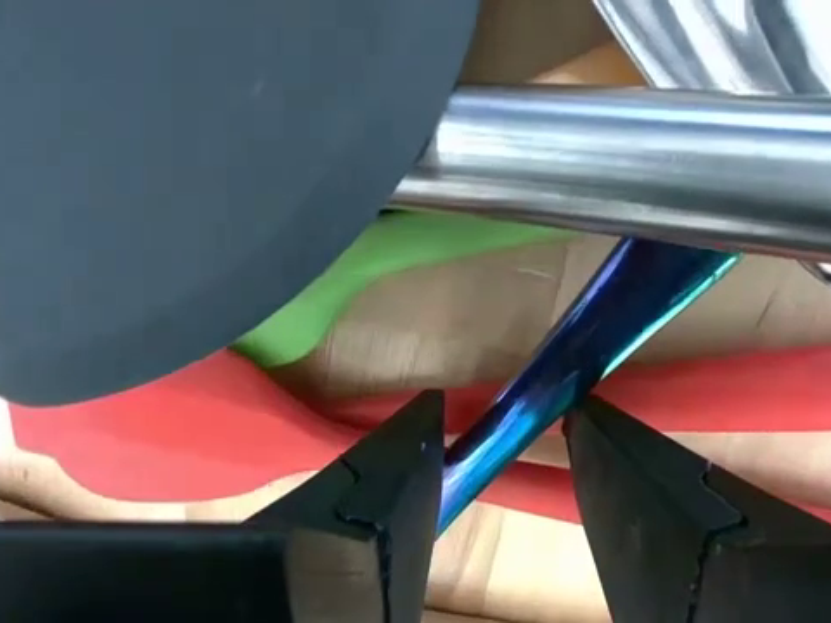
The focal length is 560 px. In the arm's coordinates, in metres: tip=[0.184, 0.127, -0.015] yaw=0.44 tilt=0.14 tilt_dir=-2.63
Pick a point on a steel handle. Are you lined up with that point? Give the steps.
Steel handle: pixel (726, 147)
Where the gripper would land: (505, 414)
Offset right in the picture ≈ 0.023 m
Offset up in the picture ≈ 0.053 m
Picture right, in the arm's axes = (cos(yaw), sin(yaw)) = (cos(0.44), sin(0.44)) = (0.905, 0.426)
Picture up, in the arm's axes = (-sin(yaw), cos(yaw)) = (-0.426, 0.905)
Move = offset right · picture right + offset up · picture up = 0.023 · (0.905, 0.426) + 0.053 · (-0.426, 0.905) = (-0.002, 0.058) m
New position = tip + move = (0.184, 0.127) + (-0.002, 0.058) = (0.182, 0.185) m
Length of the move = √((-0.002)² + 0.058²) = 0.058 m
Lined up (within 0.02 m)? 0.058 ≥ 0.02, so no
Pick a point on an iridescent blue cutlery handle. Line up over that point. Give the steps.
Iridescent blue cutlery handle: pixel (587, 346)
Where the gripper would land: (505, 414)
Offset right in the picture ≈ 0.014 m
Offset up in the picture ≈ 0.020 m
Picture right, in the arm's axes = (cos(yaw), sin(yaw)) = (cos(0.44), sin(0.44)) = (0.905, 0.426)
Picture up, in the arm's axes = (-sin(yaw), cos(yaw)) = (-0.426, 0.905)
Move = offset right · picture right + offset up · picture up = 0.014 · (0.905, 0.426) + 0.020 · (-0.426, 0.905) = (0.004, 0.024) m
New position = tip + move = (0.184, 0.127) + (0.004, 0.024) = (0.188, 0.151) m
Length of the move = √(0.004² + 0.024²) = 0.024 m
Lined up already (within 0.02 m)? 0.024 ≥ 0.02, so no
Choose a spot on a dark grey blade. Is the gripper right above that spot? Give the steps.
Dark grey blade: pixel (154, 173)
Where the gripper would land: (505, 414)
Offset right in the picture ≈ -0.036 m
Offset up in the picture ≈ 0.050 m
Picture right, in the arm's axes = (cos(yaw), sin(yaw)) = (cos(0.44), sin(0.44)) = (0.905, 0.426)
Picture up, in the arm's axes = (-sin(yaw), cos(yaw)) = (-0.426, 0.905)
Move = offset right · picture right + offset up · picture up = -0.036 · (0.905, 0.426) + 0.050 · (-0.426, 0.905) = (-0.054, 0.030) m
New position = tip + move = (0.184, 0.127) + (-0.054, 0.030) = (0.130, 0.157) m
Length of the move = √((-0.054)² + 0.030²) = 0.062 m
Lined up (within 0.02 m)? 0.062 ≥ 0.02, so no
